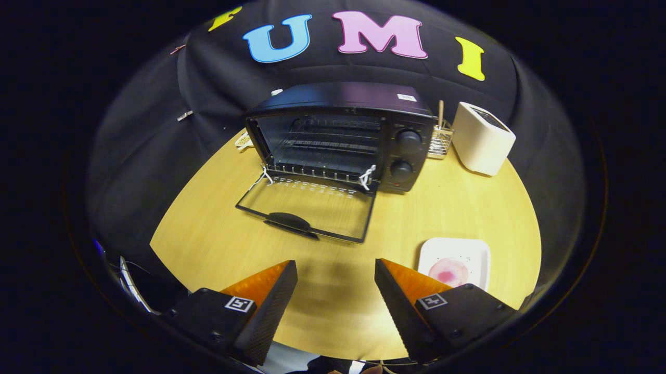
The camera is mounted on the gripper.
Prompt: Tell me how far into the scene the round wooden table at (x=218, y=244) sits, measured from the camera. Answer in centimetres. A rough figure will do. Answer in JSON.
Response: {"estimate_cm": 32}

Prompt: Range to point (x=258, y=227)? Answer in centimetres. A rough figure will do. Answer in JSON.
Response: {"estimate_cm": 33}

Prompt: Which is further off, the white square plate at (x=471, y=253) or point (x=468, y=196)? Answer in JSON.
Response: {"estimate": "point (x=468, y=196)"}

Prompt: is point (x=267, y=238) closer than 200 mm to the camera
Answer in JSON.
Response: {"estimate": false}

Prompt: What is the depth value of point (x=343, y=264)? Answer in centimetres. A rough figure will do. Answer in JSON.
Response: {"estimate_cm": 27}

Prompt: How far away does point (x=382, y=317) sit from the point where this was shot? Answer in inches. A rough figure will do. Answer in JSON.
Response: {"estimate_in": 8}

